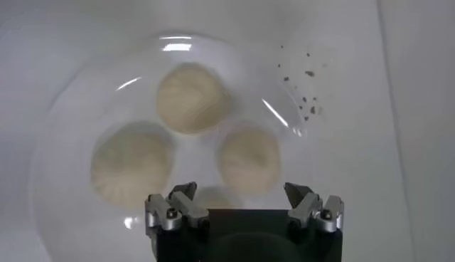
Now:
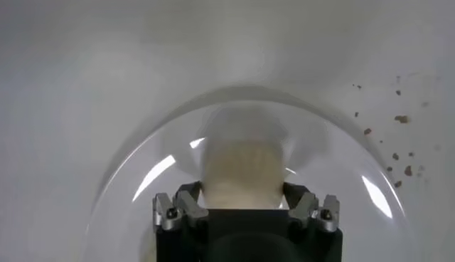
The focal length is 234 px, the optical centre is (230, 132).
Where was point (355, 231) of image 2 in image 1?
[273, 150]
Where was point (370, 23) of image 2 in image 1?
[292, 2]
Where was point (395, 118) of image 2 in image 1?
[305, 72]
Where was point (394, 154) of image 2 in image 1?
[304, 97]
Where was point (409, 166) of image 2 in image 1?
[313, 107]
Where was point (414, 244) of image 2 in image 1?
[314, 163]
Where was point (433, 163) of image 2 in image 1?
[329, 106]
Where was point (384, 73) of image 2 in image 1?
[300, 39]
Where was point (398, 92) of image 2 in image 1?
[308, 55]
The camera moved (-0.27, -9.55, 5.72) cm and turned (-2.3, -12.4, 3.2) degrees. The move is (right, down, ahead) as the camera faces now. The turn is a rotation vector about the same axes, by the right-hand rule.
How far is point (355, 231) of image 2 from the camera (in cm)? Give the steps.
Match in image 1: (273, 150)
Lens distortion: small
Without the rotation = (273, 150) rotated by (2.3, 12.4, -3.2) degrees = (329, 137)
Shift in y = 137 - 231 = -94 px
Pixels from centre = 137 - 132 = 5 px
Depth = (focal length * move down - pixels from centre * move ahead) / shift = (234 * (-9.55) - 5 * 5.72) / (-94) = (-2234.7 - 28.6) / (-94) = -2263.3 / (-94) = 24.1 cm
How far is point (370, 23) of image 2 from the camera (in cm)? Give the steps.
Match in image 1: (292, 2)
Lens distortion: small
Without the rotation = (292, 2) rotated by (2.3, 12.4, -3.2) degrees = (344, -28)
Shift in y = -28 - 23 = -51 px
Pixels from centre = -28 - 132 = -160 px
Depth = (focal length * move down - pixels from centre * move ahead) / shift = (234 * (-9.55) - (-160) * 5.72) / (-51) = (-2234.7 - (-915.2)) / (-51) = -1319.5 / (-51) = 25.9 cm
